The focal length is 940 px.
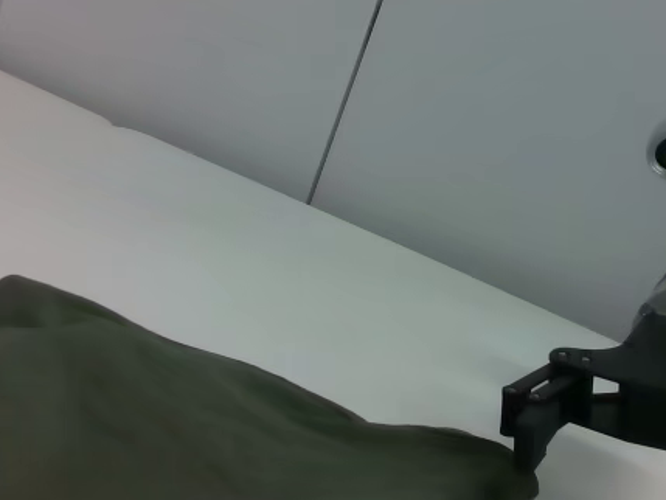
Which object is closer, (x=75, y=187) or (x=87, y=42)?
(x=75, y=187)

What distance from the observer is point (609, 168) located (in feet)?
2.78

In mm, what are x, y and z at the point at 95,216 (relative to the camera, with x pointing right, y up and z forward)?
(-161, 23, 653)

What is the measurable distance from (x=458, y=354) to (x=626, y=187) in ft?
0.99

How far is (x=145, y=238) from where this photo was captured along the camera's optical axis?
64.6 centimetres

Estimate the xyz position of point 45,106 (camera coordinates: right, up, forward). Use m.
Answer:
(-0.269, 0.135, 0.904)

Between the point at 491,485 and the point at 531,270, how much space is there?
0.47 metres

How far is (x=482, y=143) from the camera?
34.40 inches

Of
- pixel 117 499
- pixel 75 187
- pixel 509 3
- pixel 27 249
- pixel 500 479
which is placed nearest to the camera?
pixel 117 499

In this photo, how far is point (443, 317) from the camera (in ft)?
2.33

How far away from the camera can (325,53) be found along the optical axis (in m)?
0.90

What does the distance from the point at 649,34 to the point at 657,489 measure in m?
0.44

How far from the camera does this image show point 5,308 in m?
0.44

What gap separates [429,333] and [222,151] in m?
0.37

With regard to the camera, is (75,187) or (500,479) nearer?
(500,479)

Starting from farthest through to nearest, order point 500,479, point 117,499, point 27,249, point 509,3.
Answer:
point 509,3
point 27,249
point 500,479
point 117,499

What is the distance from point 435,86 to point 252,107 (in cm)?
18.3

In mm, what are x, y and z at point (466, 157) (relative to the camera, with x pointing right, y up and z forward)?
(125, 87, 879)

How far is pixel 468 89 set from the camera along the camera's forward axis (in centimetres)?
86.8

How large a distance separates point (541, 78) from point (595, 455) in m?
0.41

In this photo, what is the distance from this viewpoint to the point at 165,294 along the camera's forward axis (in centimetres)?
56.5

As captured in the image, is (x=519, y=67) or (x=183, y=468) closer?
(x=183, y=468)

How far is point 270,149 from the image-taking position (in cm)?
93.1
